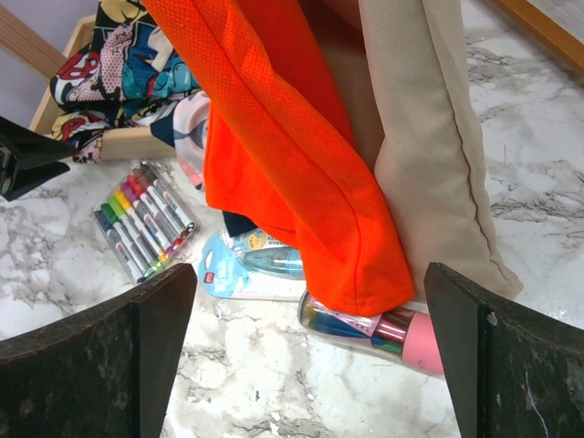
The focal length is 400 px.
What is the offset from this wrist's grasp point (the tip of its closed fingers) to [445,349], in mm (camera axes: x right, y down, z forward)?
(41, 22, -28)

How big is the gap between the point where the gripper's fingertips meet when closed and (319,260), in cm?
18.2

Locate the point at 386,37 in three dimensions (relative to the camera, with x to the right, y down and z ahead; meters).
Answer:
(0.033, -0.063, 0.134)

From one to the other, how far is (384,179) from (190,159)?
274 millimetres

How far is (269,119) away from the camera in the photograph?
203 mm

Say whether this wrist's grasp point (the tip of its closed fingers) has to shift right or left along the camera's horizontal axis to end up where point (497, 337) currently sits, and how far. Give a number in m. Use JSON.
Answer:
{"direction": "right", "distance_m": 0.038}

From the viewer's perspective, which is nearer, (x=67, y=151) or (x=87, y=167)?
(x=67, y=151)

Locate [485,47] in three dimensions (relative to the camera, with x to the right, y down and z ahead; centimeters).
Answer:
(20.3, -17.9, 39.7)

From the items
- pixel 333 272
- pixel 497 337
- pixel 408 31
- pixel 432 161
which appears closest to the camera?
pixel 497 337

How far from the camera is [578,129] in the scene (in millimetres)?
330

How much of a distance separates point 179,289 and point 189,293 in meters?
0.01

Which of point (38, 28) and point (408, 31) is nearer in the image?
point (408, 31)

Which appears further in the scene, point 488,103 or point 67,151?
point 67,151

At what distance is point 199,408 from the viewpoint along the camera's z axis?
393 mm

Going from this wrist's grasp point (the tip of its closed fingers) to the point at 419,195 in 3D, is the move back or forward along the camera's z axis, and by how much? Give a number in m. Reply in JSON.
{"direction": "forward", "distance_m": 0.052}

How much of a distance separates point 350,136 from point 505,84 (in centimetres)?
23.3

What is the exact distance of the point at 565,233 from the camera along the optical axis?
305mm

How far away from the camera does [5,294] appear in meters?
0.58

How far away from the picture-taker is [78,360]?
8.2 centimetres

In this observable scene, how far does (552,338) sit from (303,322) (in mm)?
278

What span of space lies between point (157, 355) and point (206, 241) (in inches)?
13.65

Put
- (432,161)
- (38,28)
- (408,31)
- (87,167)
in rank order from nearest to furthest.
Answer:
1. (408,31)
2. (432,161)
3. (87,167)
4. (38,28)

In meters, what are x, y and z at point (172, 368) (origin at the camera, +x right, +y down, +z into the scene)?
(-0.038, 0.048, 0.129)

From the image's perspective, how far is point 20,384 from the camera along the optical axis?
0.07 m

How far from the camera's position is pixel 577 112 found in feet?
1.10

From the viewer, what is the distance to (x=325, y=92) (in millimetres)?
224

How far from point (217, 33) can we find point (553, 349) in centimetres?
16.4
